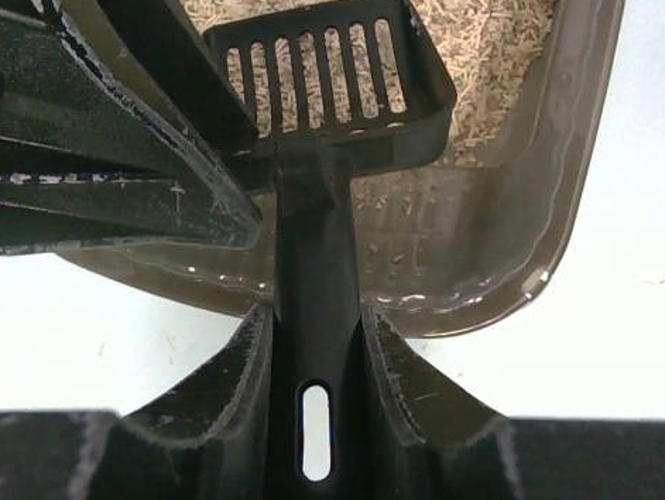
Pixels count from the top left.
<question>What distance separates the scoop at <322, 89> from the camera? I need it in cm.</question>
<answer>22.6cm or so.</answer>
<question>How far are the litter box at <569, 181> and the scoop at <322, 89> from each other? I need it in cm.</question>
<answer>Around 10.5cm, point to point.</answer>
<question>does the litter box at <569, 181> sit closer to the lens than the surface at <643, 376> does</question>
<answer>Yes</answer>
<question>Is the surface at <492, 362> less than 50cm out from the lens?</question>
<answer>Yes</answer>
